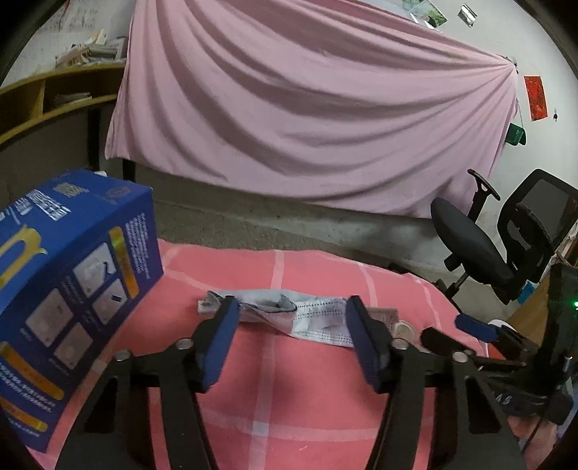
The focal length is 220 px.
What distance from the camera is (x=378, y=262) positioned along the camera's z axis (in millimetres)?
1167

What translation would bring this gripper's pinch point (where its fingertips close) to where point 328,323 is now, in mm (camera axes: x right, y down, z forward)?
(31, 29, 37)

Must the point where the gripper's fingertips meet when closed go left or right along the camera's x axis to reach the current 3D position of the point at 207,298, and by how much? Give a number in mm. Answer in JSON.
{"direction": "left", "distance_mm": 59}

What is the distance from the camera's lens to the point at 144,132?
665 mm

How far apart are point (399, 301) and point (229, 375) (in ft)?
0.658

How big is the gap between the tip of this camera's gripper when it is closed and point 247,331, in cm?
4.6

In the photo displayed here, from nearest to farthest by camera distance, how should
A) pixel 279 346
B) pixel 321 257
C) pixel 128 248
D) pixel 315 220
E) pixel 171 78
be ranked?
pixel 128 248
pixel 279 346
pixel 321 257
pixel 171 78
pixel 315 220

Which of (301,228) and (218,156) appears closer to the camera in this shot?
(218,156)

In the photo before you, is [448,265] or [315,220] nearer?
[448,265]

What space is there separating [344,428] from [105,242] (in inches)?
7.04

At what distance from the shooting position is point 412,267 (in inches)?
48.02

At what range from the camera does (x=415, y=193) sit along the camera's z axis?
2.996 feet

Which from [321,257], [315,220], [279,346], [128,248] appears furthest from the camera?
[315,220]

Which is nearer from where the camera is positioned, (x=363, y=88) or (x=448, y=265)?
(x=363, y=88)

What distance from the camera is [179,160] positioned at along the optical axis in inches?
30.46

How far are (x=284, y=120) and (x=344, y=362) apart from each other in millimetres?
812

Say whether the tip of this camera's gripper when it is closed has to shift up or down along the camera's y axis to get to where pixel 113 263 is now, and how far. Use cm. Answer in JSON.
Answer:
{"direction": "up", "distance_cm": 2.4}

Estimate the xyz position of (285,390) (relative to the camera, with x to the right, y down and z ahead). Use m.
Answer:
(-0.003, 0.094, 0.121)

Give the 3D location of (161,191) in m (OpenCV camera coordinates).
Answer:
(-0.659, -0.270, 0.976)

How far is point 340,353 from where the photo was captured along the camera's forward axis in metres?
0.161

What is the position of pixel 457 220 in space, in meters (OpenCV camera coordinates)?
(0.613, -0.086, 0.640)

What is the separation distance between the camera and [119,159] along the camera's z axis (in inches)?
32.25

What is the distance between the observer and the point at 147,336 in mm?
114

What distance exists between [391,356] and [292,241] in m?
1.045

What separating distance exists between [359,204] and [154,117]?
3.139ft

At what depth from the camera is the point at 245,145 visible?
0.787 meters

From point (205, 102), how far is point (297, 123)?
1.190 feet
